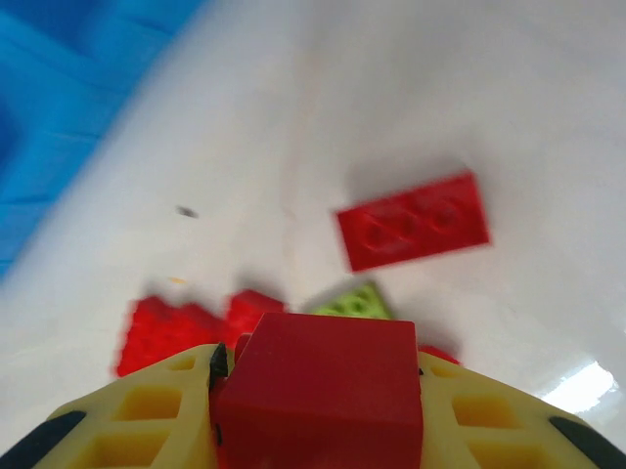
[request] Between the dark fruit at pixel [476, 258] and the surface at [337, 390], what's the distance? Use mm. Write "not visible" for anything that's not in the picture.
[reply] not visible
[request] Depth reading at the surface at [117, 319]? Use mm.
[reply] 297
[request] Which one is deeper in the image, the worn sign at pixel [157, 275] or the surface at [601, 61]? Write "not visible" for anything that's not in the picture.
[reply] not visible
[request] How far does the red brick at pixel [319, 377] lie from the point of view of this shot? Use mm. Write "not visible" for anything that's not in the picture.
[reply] 72
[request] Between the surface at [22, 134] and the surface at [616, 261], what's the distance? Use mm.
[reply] 305
